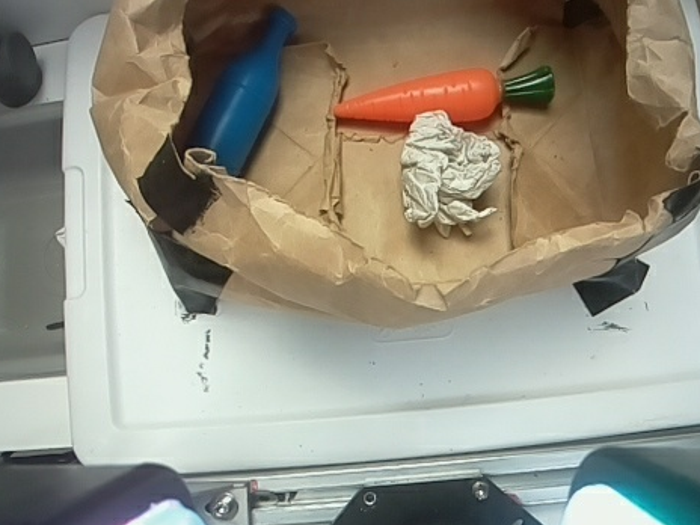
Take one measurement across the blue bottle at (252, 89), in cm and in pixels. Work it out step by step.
Real size: about 3.4 cm
Edges: (222, 74), (277, 102)
Size in pixels = sqrt((277 - 222)^2 + (102 - 74)^2) = 62 px
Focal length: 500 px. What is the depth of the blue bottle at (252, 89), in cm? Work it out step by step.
Depth = focal length * real size / size in pixels = 500 * 3.4 / 62 = 27.4 cm
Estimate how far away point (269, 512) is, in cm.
28.2
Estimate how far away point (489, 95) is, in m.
0.279
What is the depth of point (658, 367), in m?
0.280
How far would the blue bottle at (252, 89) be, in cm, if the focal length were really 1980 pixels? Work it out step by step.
Depth = focal length * real size / size in pixels = 1980 * 3.4 / 62 = 108.6 cm
